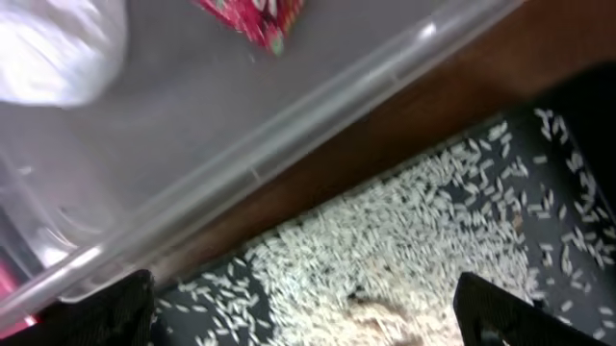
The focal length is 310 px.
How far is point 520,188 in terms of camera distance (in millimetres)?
155

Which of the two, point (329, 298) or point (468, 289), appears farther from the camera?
point (329, 298)

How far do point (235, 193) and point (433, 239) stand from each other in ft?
0.332

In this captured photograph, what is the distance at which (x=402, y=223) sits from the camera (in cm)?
15.5

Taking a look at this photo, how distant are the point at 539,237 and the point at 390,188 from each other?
0.079 m

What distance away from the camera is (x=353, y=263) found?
6.10 inches

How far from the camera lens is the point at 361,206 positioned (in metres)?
0.156

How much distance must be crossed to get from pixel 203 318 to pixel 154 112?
0.350 ft

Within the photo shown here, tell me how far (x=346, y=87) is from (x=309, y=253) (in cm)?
8.5

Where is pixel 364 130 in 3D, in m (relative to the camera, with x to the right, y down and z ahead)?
(0.030, -0.021, 0.156)

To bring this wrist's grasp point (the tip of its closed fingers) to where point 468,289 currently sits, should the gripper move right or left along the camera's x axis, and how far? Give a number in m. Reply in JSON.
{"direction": "right", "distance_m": 0.046}

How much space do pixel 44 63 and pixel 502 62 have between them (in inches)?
8.18

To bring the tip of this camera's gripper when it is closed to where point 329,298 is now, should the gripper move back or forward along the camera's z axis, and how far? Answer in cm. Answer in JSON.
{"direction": "forward", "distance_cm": 5.9}

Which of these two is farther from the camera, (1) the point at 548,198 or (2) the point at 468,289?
(1) the point at 548,198

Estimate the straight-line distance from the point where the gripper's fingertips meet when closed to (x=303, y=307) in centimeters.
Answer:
6.8

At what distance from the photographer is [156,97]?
6.19 inches

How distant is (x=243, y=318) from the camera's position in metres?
0.155

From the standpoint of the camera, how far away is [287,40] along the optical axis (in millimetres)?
158

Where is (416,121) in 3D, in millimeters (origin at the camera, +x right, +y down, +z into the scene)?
(56, -25, 157)

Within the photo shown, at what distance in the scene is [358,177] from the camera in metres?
0.157

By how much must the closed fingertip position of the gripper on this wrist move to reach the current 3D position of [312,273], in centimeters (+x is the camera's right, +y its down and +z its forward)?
(0.4, 1.6, 6.0)

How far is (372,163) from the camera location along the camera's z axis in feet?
0.515

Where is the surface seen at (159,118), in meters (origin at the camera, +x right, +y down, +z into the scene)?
(-0.074, -0.027, 0.157)

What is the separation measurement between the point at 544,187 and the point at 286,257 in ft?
0.440
